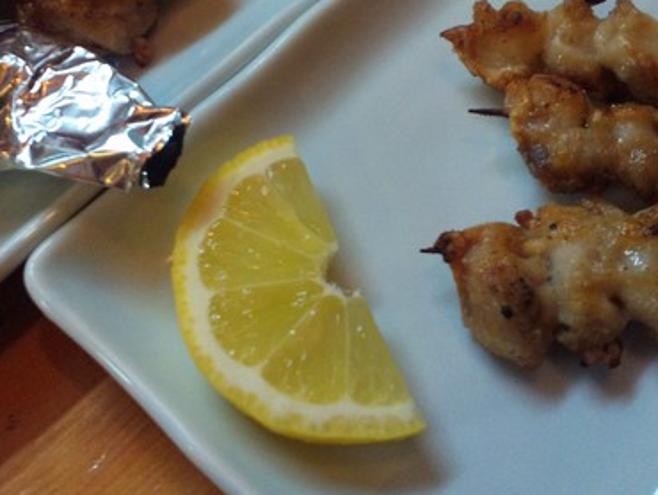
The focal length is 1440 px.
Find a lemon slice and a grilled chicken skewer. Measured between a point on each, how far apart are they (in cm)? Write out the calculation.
Lemon slice: pixel (281, 308), depth: about 28.2 cm
Grilled chicken skewer: pixel (628, 269), depth: about 28.0 cm
Offset across the image: about 6.8 cm
Depth offset = 28.2 - 28.0 = 0.2 cm
Total distance = sqrt(offset across the image^2 + depth offset^2) = sqrt(6.8^2 + 0.2^2) = 6.8 cm
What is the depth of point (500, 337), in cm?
28.1
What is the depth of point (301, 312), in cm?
28.2
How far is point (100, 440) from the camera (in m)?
0.29
